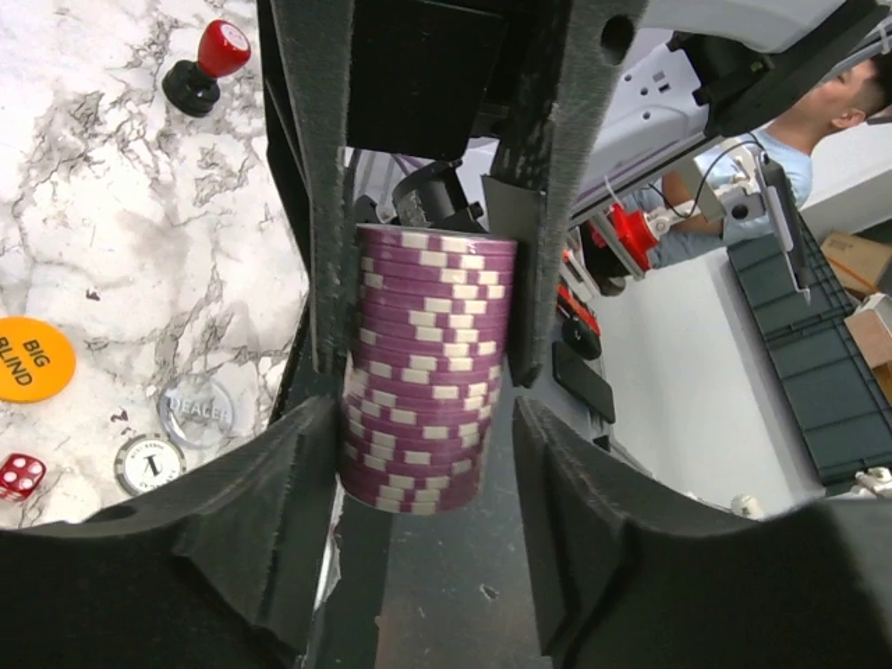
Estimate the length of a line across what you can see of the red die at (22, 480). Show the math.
Real span ≈ 2.1 cm
Edges: (22, 455), (22, 499)
Span in pixels = 499 − 455 = 44 px
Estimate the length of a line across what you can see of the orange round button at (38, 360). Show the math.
Real span ≈ 4.8 cm
Edges: (38, 319), (38, 402)
Span in pixels = 402 − 319 = 83 px
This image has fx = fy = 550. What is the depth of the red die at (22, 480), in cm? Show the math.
Distance = focal length × real span ÷ span in pixels = 550 × 2.1 ÷ 44 = 26.2 cm
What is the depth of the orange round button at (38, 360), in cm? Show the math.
Distance = focal length × real span ÷ span in pixels = 550 × 4.8 ÷ 83 = 31.8 cm
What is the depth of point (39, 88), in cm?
36.3
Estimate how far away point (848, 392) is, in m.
2.407
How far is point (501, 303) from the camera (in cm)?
12.7
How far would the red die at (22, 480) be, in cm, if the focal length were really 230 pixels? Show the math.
Distance = focal length × real span ÷ span in pixels = 230 × 2.1 ÷ 44 = 11.0 cm
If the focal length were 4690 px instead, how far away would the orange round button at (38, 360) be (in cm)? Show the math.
Distance = focal length × real span ÷ span in pixels = 4690 × 4.8 ÷ 83 = 271.2 cm
